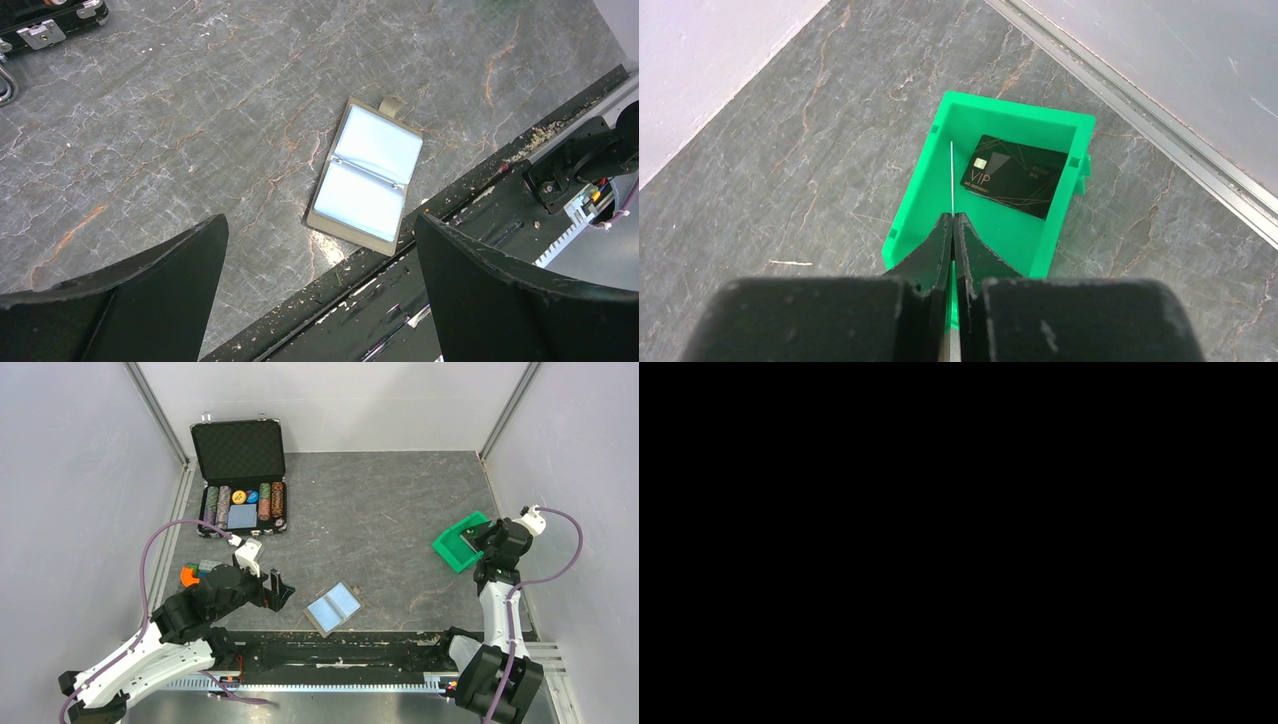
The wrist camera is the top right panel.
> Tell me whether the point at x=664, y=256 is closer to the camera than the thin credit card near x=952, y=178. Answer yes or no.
No
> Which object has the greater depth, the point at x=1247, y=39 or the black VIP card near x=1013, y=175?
The more distant is the black VIP card near x=1013, y=175.
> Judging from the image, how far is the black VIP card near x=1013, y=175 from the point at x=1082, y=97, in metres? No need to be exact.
It comes to 0.10 metres.
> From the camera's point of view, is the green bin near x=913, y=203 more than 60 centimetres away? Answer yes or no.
No
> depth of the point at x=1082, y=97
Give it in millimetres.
About 305 millimetres from the camera.
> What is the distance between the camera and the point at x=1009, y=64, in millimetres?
It's 344 millimetres away.
